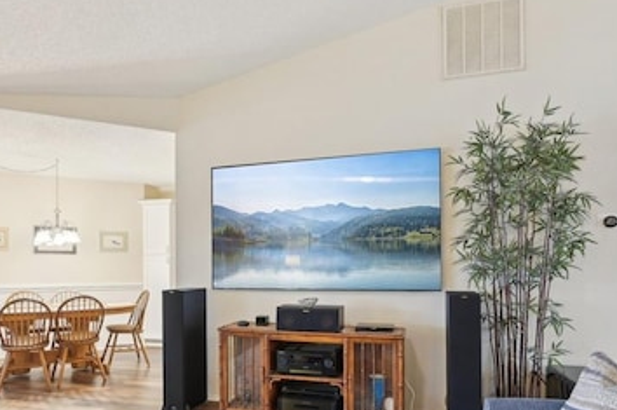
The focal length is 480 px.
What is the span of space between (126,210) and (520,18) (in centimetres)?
555

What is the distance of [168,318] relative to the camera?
11.7ft

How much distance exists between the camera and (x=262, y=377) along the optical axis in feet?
11.1

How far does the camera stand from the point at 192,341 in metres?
3.69

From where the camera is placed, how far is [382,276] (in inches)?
142

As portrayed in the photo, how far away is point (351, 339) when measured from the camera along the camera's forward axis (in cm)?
321

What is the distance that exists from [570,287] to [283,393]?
207 centimetres

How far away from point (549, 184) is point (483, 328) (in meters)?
1.04

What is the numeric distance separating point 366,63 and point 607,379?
266cm

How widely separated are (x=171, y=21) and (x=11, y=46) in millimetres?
1028

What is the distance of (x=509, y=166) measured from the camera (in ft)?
10.9

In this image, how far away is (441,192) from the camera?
3574 mm

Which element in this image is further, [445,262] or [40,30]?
[445,262]

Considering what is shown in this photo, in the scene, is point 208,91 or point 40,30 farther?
point 208,91

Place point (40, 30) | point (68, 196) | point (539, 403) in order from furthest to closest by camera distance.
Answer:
point (68, 196) → point (40, 30) → point (539, 403)

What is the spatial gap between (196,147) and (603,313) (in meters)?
3.27

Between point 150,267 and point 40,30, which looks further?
point 150,267

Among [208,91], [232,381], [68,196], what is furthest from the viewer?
[68,196]

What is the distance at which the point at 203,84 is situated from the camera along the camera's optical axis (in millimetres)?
4138

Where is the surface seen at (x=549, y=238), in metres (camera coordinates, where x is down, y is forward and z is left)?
(0.23, 3.27, -1.53)

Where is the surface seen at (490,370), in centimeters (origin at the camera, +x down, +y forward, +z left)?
(117, 341, -126)

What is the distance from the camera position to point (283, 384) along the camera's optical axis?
344 centimetres

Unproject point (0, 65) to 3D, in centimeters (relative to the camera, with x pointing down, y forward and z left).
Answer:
(-94, 326, 211)
